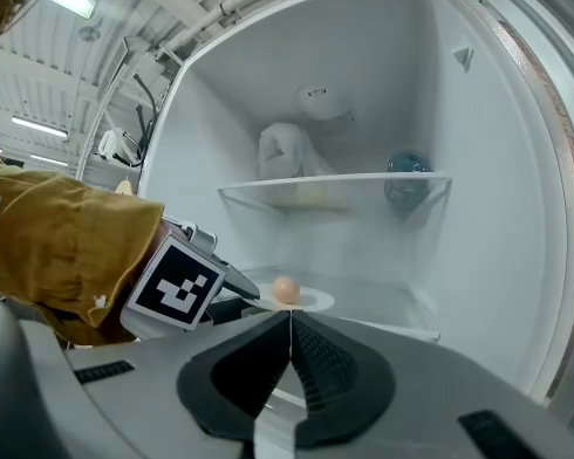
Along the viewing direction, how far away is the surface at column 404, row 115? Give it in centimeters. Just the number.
30.3
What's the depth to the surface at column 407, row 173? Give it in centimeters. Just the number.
19.2
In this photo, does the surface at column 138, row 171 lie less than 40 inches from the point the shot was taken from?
Yes.
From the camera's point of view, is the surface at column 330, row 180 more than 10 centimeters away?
Yes.
